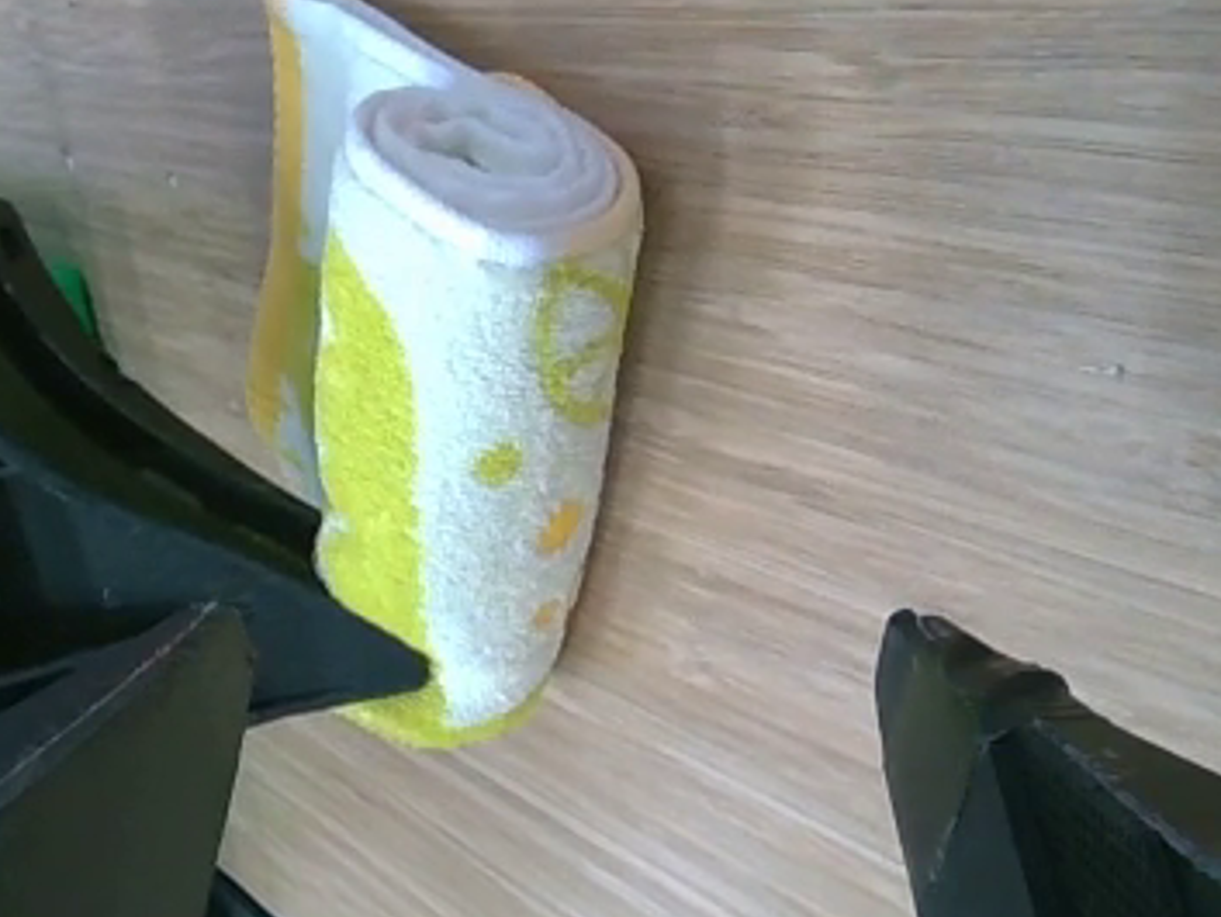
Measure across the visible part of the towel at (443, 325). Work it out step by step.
Real size ~ 13.6 cm
Edges: (424, 745), (455, 61)
Apparent size = sqrt((455 - 424)**2 + (745 - 61)**2) = 685 px
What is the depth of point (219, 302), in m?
0.360
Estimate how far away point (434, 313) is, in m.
0.209
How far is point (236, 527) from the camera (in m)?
0.259
